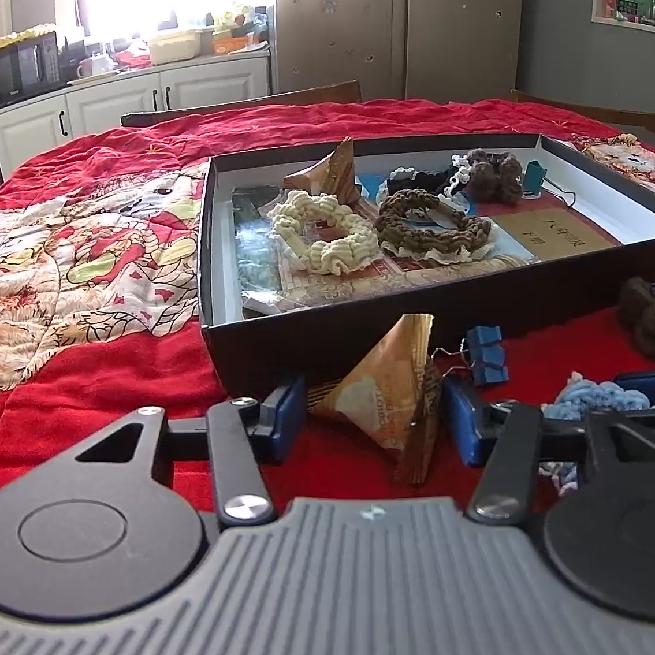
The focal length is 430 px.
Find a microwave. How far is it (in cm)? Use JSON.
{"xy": [37, 72], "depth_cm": 126.2}
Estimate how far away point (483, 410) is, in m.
0.11
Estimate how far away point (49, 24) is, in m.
1.32
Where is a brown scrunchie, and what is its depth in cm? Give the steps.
Location: (473, 231)
Edges: (379, 211), (487, 238)
Size in pixels = √((487 − 379)² + (238 − 211)²) = 111 px
Actual size ≈ 7.1 cm
Depth = focal length × actual size ÷ size in pixels = 430 × 7.1 ÷ 111 = 27.5 cm
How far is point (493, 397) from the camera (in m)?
0.18
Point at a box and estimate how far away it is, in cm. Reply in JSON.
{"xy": [319, 343], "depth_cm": 16.9}
